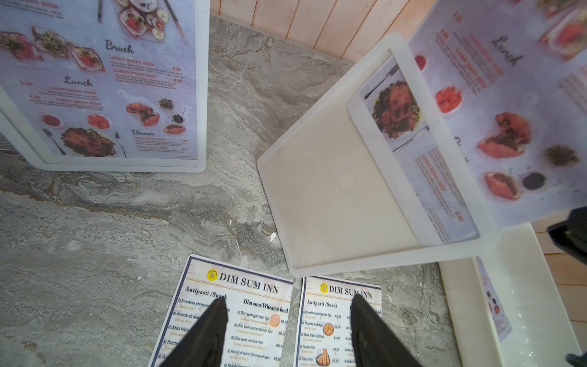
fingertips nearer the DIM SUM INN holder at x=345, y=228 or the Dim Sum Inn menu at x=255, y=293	The DIM SUM INN holder.
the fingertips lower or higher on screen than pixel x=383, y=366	Higher.
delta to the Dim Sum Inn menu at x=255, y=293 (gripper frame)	Left: 0.041 m, then down: 0.140 m, then forward: 0.113 m.
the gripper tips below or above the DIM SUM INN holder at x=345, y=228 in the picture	Below.
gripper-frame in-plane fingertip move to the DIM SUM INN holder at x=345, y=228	Right: 0.058 m, then down: 0.042 m.
